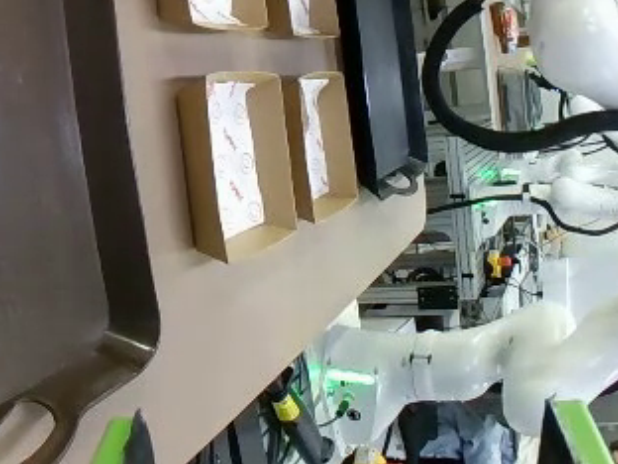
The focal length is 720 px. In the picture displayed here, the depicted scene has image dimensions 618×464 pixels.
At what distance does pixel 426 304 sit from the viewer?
8.513 feet

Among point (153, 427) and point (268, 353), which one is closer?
point (153, 427)

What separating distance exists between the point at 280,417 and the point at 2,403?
61.8 centimetres

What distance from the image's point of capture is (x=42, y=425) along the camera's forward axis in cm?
36.9

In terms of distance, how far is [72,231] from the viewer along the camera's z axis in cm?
41.7

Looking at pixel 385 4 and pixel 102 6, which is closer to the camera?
pixel 102 6

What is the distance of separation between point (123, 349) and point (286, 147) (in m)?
0.29

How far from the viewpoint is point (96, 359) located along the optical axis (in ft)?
1.38

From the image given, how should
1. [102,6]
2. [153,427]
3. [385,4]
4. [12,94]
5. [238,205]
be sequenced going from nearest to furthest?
[12,94]
[102,6]
[153,427]
[238,205]
[385,4]

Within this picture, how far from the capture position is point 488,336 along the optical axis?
108.8 centimetres

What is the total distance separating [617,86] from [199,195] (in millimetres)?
404

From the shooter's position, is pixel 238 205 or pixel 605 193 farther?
pixel 605 193

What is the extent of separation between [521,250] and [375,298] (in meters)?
0.61

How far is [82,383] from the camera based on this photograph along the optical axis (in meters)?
0.40

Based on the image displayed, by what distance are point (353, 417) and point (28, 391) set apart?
0.81 m

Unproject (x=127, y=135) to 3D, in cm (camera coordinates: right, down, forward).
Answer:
(-11.2, -5.8, 42.9)

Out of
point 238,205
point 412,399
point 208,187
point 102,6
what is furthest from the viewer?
point 412,399

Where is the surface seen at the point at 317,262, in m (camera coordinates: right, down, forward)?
(0.009, 0.033, 0.759)

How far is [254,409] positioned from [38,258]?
1.861 feet

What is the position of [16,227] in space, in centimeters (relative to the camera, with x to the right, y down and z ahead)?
(-16.1, -0.1, 37.3)

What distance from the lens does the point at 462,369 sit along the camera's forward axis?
3.526 feet

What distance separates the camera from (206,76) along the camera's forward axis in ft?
1.76

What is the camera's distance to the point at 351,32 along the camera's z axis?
0.86 meters
